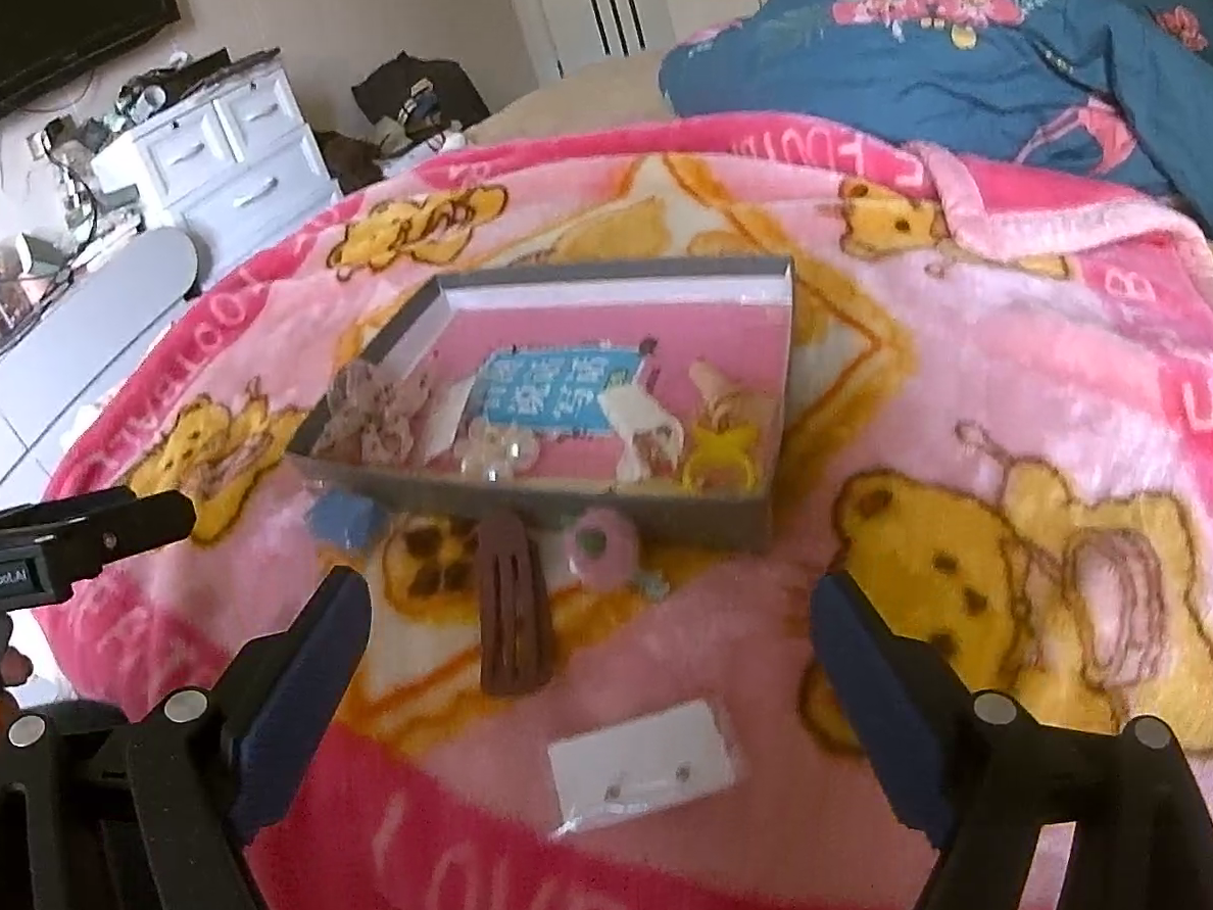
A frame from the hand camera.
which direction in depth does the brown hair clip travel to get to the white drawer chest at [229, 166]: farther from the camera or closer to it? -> Farther.
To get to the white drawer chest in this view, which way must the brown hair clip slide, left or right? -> Left.
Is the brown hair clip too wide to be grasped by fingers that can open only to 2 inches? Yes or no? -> No.
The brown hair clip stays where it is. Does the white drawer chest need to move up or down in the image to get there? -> Down.
